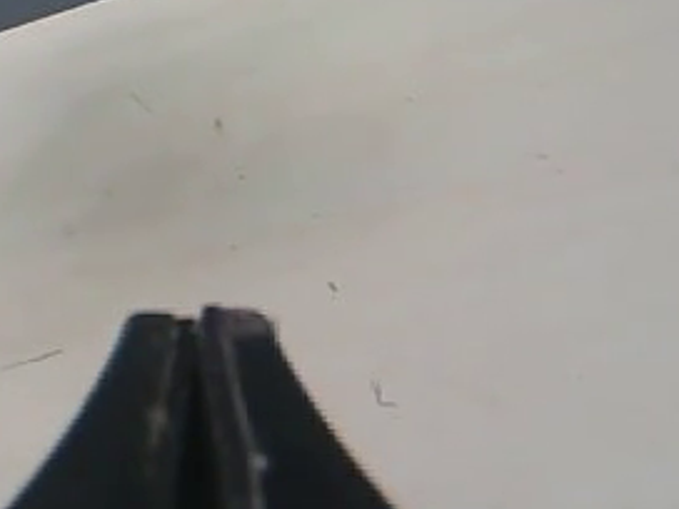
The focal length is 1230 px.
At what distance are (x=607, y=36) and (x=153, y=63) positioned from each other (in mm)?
222

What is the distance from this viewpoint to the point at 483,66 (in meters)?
0.519

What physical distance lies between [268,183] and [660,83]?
0.154 meters

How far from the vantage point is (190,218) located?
49.3 cm

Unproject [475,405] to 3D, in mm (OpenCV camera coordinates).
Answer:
(39, 43, 381)

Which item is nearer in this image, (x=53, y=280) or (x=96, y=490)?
(x=96, y=490)

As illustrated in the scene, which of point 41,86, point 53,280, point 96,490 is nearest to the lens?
point 96,490

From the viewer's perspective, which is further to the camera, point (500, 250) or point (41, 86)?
point (41, 86)

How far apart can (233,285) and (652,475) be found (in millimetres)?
165

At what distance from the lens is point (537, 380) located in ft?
1.256

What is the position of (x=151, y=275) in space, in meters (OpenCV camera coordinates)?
(-0.072, 0.009, 0.470)

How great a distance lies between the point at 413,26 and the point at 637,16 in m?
0.099

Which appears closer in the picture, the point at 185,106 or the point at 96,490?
the point at 96,490

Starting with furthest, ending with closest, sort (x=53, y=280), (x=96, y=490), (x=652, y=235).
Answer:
(x=53, y=280), (x=652, y=235), (x=96, y=490)

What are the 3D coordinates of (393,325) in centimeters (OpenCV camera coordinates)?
(1.7, 2.3, 41.6)

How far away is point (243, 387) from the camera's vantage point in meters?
0.100

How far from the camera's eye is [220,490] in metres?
0.090

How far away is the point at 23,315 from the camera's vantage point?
1.556 ft

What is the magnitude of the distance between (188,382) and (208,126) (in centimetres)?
44.8

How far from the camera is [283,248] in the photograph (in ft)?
1.514

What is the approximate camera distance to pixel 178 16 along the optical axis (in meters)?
0.633

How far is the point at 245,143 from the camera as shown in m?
0.523

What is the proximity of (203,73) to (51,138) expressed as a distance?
79 millimetres
